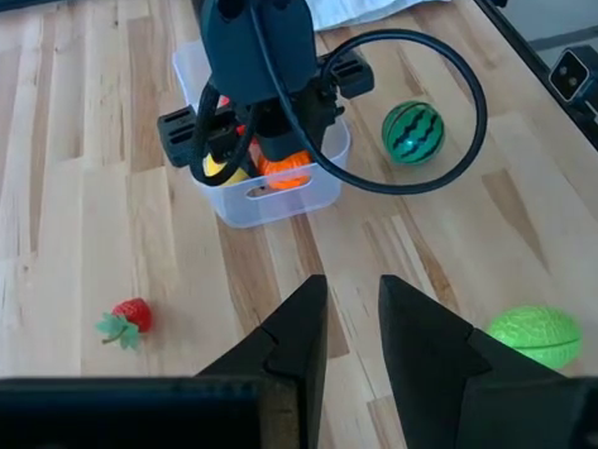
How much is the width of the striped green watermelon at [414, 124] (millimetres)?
60 mm
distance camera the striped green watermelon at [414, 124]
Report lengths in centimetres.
39.4 cm
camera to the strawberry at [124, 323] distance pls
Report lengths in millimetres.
331 mm
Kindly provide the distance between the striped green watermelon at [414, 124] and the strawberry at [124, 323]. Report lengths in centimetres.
31.2 cm
